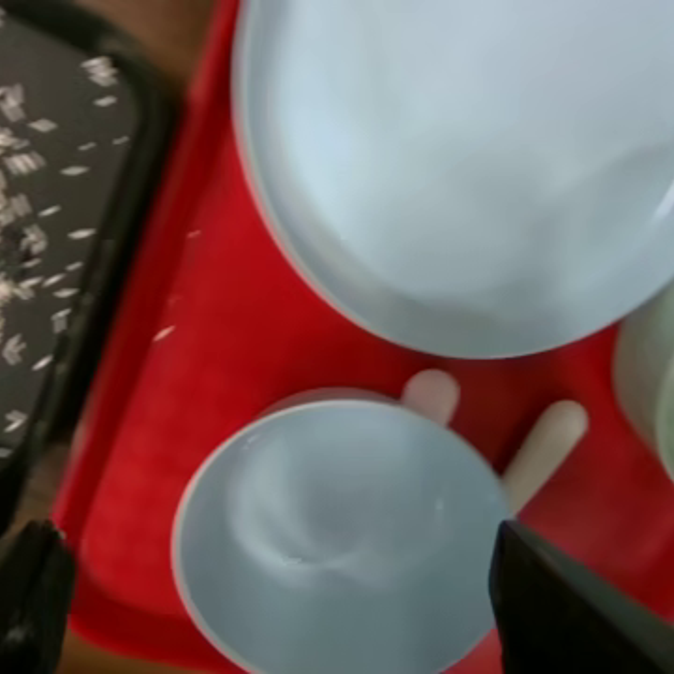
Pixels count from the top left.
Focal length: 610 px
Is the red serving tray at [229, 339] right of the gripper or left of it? Left
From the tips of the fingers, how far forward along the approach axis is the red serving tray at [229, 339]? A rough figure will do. 14 cm
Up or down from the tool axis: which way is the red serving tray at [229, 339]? Down
